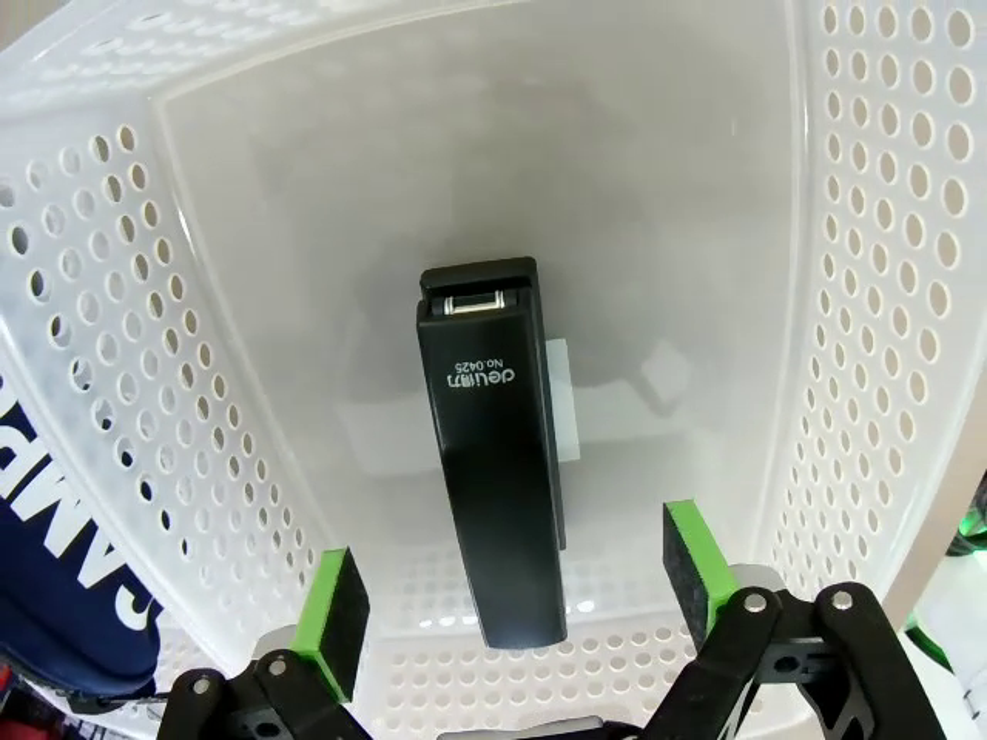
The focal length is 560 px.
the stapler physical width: 29 millimeters
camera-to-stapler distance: 140 millimeters
